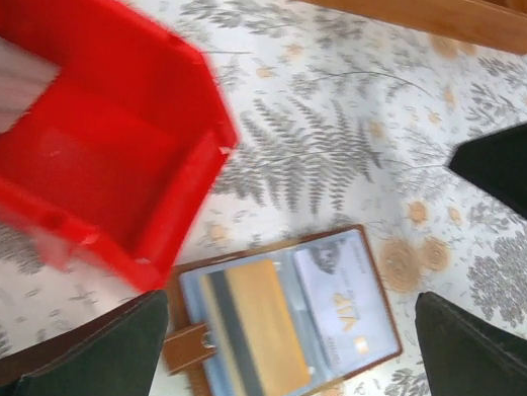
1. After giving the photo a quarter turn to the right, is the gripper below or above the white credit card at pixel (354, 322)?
Above.
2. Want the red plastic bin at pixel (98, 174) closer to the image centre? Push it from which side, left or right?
Left.
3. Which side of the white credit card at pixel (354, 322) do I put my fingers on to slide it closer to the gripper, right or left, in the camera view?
Right.
